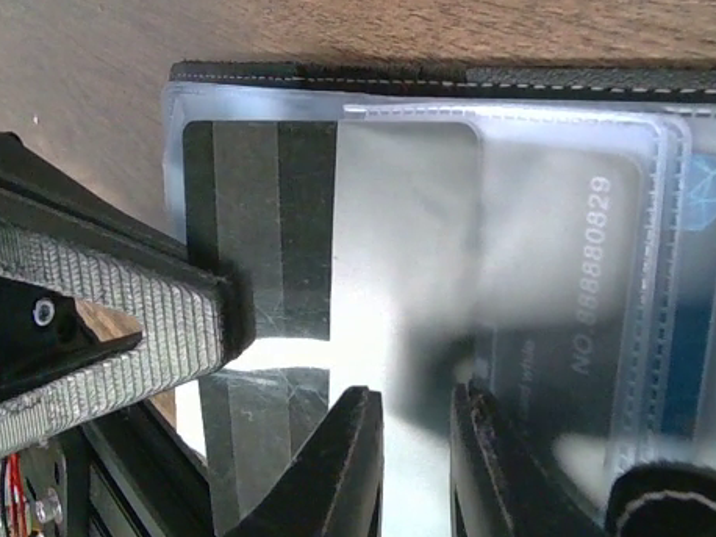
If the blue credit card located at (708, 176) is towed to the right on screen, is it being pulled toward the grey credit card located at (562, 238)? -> no
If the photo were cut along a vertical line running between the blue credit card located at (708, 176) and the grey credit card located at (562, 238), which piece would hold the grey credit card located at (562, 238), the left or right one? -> left
